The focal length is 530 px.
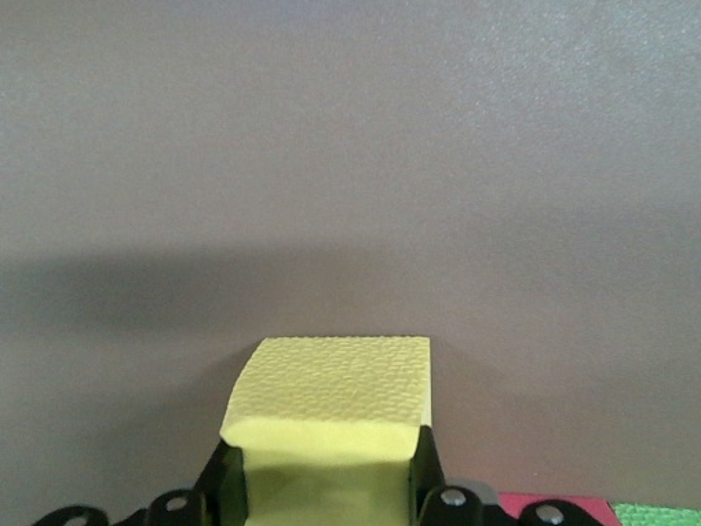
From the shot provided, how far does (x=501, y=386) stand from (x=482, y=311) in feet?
0.097

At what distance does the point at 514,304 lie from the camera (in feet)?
0.618

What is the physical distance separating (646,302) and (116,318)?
0.193m

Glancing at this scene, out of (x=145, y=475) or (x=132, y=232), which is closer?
(x=132, y=232)

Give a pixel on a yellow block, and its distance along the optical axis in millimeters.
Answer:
(340, 386), 154 millimeters

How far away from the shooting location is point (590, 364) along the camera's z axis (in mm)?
191

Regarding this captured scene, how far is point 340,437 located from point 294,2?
136 mm

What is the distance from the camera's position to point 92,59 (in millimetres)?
182

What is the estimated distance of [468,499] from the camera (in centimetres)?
11.4

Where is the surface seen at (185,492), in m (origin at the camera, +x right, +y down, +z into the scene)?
(-0.037, 0.051, 0.119)

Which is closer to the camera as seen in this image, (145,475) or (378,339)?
(378,339)

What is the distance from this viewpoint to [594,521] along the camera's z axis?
105 millimetres

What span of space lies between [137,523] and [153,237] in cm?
10.3

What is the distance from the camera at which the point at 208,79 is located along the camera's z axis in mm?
180

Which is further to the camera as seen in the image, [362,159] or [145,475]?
[145,475]

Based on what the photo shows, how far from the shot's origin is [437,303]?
0.190 metres

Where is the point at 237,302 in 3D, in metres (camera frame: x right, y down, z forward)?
(-0.041, 0.014, 0.195)

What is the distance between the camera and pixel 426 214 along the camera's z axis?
183 millimetres
